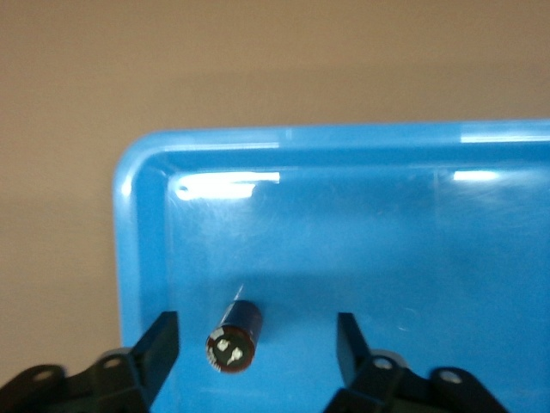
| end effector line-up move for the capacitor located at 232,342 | 0.6 in left, then 0.5 in down |
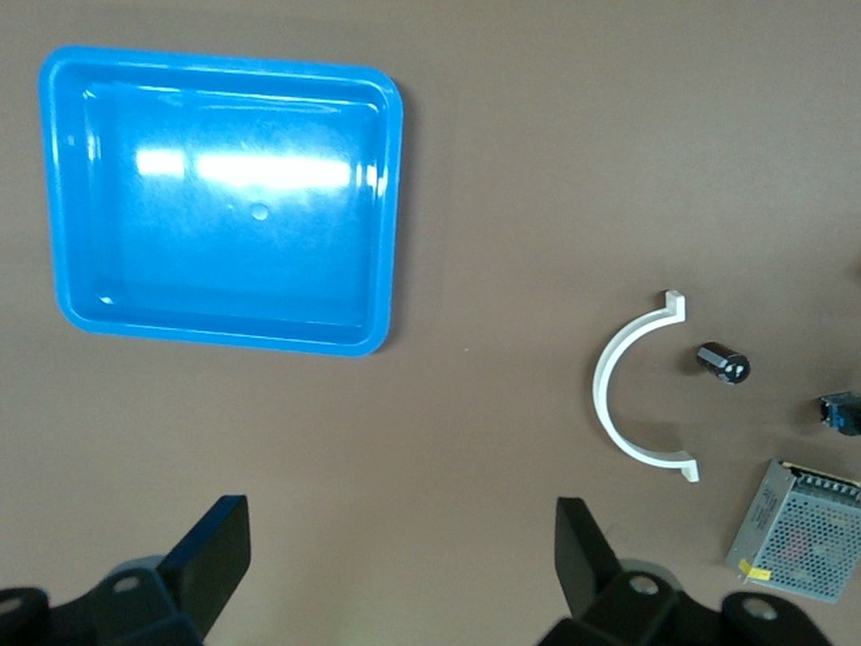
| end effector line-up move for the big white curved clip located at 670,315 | 9.3 in right, then 1.8 in up |
